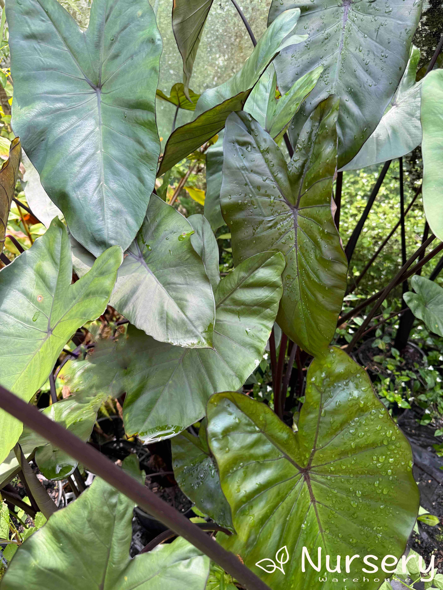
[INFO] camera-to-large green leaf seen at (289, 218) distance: 0.718 m
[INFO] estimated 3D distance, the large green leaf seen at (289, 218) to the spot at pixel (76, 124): 0.357 m
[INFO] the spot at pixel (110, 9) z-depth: 0.682 m
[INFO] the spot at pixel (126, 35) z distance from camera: 0.675 m
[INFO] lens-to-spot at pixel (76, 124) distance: 0.683 m
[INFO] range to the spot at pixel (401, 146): 0.916 m
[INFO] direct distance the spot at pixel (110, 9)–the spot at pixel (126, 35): 0.051 m
